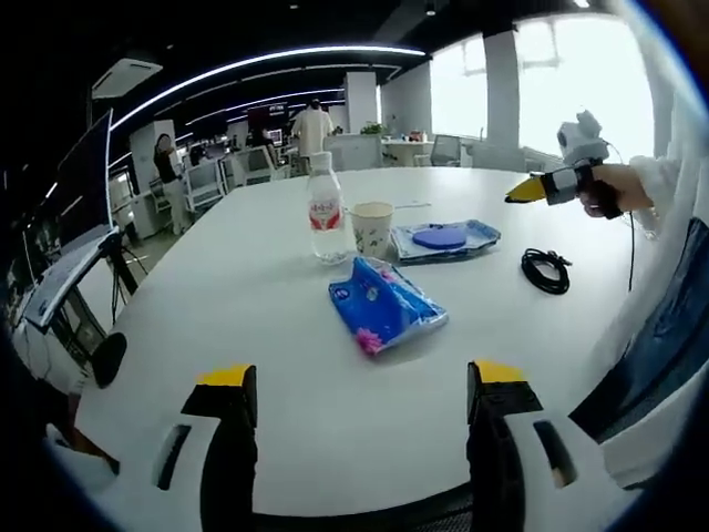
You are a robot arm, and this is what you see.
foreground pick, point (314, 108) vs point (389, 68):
point (314, 108)
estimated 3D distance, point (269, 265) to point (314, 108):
2.70 meters
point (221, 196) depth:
2.58 meters
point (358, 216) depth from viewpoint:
0.34 meters
